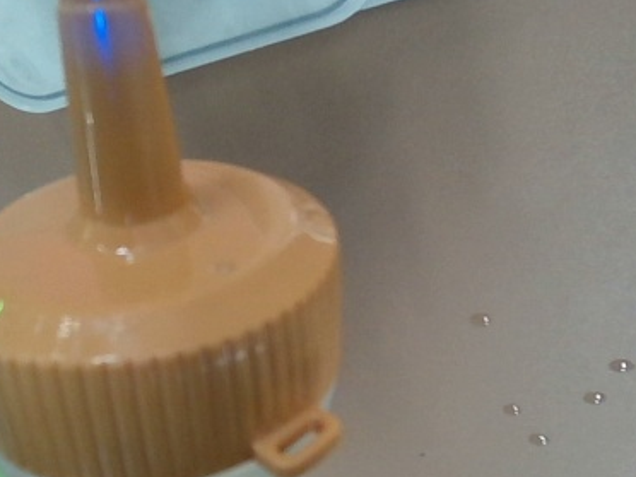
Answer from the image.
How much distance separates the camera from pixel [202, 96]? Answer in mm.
264 millimeters or so.
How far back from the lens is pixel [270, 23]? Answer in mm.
Roughly 204 millimeters from the viewpoint.
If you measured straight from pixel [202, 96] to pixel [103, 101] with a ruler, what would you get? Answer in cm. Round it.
Somewhere around 20 centimeters.
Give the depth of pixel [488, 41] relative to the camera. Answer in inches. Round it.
Somewhere near 9 inches.
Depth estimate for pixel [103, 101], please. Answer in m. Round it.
The camera is 0.07 meters from pixel [103, 101].
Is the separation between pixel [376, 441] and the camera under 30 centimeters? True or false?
false
